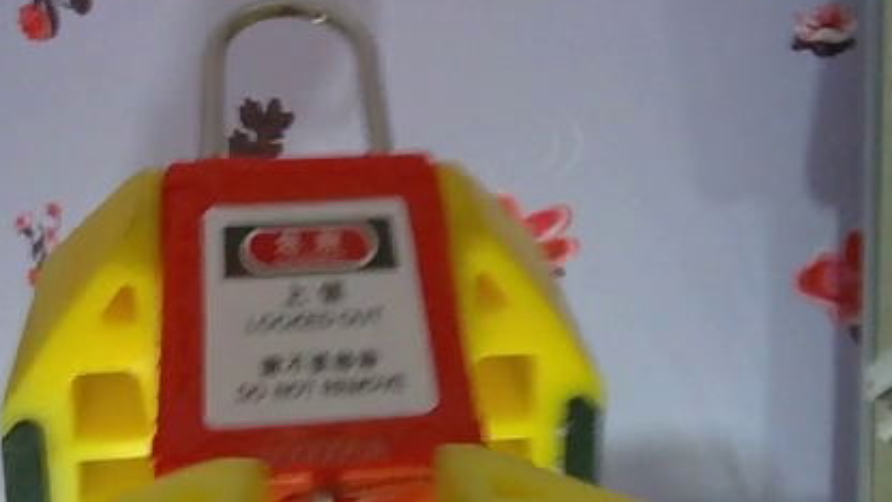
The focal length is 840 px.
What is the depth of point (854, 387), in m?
0.594
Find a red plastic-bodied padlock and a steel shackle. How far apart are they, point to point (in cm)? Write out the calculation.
Red plastic-bodied padlock: at (309, 350), depth ≈ 9.9 cm
Steel shackle: at (294, 7), depth ≈ 62.4 cm
Difference across the image ≈ 13.9 cm
Depth difference = 62.4 - 9.9 = 52.5 cm
Straight-line distance = √(difference across the image² + depth difference²) = √(13.9² + 52.5²) = 54.3 cm
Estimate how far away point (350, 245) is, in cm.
10.8
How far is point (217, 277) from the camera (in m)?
0.104
